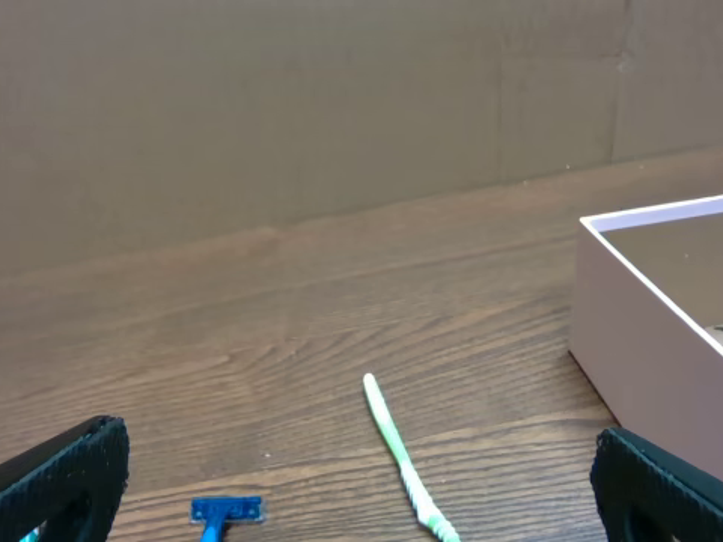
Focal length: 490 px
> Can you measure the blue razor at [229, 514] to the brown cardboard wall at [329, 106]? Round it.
42 cm.
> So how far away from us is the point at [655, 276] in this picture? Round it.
31 cm.
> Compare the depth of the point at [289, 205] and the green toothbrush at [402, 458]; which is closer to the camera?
The green toothbrush at [402, 458].
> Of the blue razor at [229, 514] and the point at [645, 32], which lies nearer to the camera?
The blue razor at [229, 514].
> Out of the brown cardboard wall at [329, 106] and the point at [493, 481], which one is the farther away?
The brown cardboard wall at [329, 106].
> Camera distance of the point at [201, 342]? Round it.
42 cm.
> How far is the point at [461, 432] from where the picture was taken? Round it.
30 cm.
